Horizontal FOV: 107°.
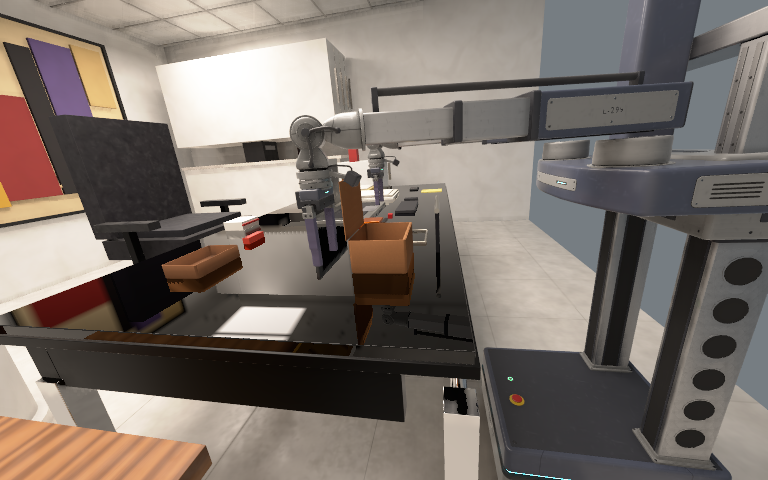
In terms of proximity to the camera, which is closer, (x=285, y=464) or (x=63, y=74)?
(x=285, y=464)

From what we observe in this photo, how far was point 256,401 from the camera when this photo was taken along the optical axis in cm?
74.0

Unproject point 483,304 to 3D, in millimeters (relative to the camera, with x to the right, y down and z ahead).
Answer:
(738, 478, 2114)

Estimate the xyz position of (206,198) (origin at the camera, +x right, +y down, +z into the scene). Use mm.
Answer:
(-2696, -630, 4329)

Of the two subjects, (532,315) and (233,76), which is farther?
(233,76)

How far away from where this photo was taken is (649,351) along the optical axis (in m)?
1.54

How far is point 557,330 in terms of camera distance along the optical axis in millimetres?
1762

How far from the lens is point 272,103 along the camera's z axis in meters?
3.72

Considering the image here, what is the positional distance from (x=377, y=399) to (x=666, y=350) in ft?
2.50

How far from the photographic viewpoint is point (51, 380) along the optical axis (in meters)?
0.86

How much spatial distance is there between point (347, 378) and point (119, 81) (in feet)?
17.60

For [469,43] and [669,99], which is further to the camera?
[469,43]

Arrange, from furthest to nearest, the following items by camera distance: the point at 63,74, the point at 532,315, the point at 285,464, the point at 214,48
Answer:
the point at 214,48 > the point at 63,74 > the point at 532,315 > the point at 285,464

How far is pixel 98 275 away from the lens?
11.071 ft

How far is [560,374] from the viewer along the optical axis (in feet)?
3.62

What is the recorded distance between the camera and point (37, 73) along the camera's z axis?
9.919 ft

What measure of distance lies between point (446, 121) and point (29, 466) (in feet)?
3.28

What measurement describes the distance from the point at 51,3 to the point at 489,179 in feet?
18.42

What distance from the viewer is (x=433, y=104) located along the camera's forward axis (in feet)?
13.31

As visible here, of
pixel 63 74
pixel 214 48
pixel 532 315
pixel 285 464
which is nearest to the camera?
pixel 285 464

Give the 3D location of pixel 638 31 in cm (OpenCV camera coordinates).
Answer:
(59.6, -48.8, 66.8)

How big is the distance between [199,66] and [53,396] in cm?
423.1

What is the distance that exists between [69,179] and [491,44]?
5.36m
